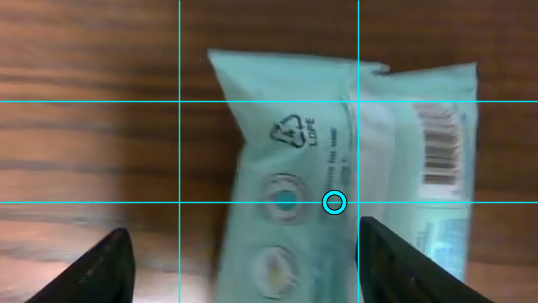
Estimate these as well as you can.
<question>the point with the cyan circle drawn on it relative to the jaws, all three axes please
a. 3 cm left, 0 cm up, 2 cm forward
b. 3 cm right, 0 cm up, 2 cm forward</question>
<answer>b</answer>
